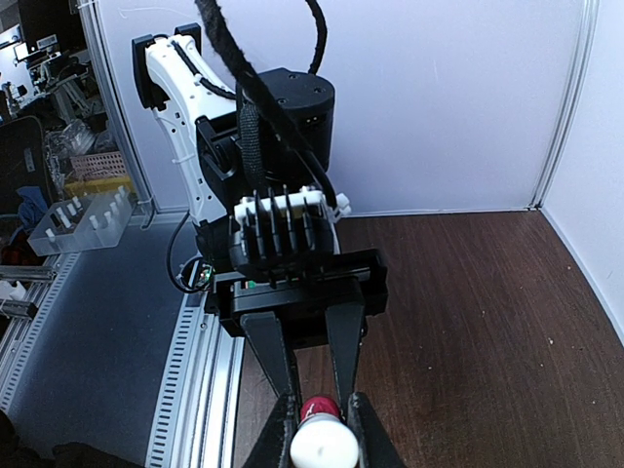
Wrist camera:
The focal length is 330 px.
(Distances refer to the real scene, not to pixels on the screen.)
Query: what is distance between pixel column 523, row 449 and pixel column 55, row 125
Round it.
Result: about 162 cm
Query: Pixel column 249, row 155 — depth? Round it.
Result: about 19 cm
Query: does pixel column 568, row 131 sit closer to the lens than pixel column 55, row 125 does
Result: yes
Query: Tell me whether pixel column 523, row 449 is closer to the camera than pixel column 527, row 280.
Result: yes
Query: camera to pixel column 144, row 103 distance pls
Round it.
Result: about 40 cm
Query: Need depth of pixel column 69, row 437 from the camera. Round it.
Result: about 35 cm
